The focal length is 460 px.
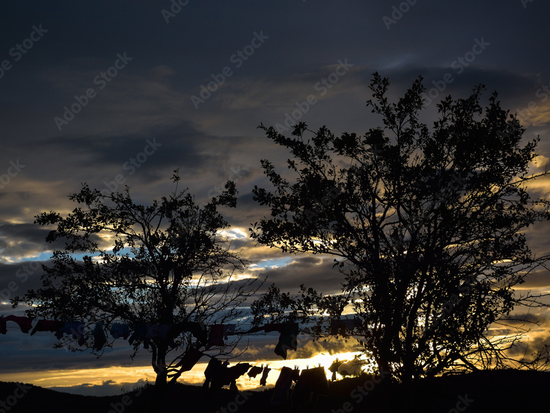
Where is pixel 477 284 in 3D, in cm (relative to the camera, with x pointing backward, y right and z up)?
(-1303, 570, -221)

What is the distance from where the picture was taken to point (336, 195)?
1436cm

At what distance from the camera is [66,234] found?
16532 millimetres

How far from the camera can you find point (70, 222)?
1652 cm

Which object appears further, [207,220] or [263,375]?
[207,220]

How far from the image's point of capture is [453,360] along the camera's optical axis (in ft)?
43.6

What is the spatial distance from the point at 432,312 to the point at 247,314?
6344 millimetres

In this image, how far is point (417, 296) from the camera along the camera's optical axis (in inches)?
544

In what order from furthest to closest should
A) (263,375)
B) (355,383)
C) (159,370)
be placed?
(355,383), (159,370), (263,375)

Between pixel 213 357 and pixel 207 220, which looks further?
pixel 207 220

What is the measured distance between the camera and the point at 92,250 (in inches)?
661

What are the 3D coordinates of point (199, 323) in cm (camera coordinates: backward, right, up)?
(-1402, -232, -357)

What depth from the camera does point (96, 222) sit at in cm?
1700

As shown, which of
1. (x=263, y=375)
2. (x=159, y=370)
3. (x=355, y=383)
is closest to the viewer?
(x=263, y=375)

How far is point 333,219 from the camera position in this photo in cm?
1438

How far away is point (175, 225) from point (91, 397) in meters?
20.4

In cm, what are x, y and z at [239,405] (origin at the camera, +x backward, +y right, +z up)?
(-2893, -223, -1251)

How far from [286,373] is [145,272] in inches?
250

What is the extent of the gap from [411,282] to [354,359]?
2.98m

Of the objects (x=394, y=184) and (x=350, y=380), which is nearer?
(x=394, y=184)

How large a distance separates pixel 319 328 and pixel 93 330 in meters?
7.07

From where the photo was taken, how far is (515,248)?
13738 mm

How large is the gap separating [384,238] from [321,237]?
6.37 feet
